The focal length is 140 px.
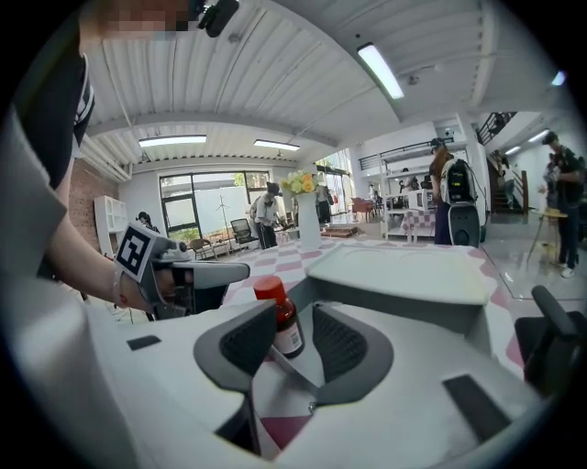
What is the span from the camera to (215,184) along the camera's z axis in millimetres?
3950

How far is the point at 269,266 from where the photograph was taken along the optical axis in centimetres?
47.8

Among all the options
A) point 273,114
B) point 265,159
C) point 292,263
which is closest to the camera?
point 292,263

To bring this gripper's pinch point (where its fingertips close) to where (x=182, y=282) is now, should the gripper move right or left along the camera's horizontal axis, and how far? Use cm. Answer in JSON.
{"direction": "left", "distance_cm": 14.3}

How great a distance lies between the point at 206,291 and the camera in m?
0.170

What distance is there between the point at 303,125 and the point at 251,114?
1.271 m

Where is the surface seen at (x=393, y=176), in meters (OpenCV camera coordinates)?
(2.222, -1.213, 2.576)

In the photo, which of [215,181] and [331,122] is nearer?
[331,122]

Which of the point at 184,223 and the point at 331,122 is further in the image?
the point at 184,223

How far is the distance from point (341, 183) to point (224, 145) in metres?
4.862

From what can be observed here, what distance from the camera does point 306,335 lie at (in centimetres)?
17.4

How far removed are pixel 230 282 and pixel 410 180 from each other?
515.1cm

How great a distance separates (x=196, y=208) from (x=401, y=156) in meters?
5.579

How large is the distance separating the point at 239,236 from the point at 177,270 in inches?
151.77

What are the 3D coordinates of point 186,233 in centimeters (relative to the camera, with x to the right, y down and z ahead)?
(-326.5, 7.6, 363.5)

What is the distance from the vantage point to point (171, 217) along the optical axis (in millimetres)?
3344

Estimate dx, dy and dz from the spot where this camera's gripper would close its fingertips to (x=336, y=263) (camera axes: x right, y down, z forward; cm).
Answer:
(8.3, 0.5, 12.8)

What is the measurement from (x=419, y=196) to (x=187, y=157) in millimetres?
5122

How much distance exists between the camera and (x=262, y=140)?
264.9 cm

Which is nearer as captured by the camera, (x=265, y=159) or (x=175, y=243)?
(x=175, y=243)

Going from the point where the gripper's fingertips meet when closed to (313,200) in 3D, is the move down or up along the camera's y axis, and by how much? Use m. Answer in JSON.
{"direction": "up", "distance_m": 0.183}

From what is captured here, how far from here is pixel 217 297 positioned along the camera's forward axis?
17.9 centimetres

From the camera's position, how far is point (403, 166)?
502.9cm

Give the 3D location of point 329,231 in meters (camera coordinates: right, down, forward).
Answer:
(1.147, 0.019, 4.262)

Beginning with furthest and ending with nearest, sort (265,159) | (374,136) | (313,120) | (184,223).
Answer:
(265,159) → (184,223) → (374,136) → (313,120)

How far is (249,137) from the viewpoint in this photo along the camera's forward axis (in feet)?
9.862

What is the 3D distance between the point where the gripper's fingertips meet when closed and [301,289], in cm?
12.4
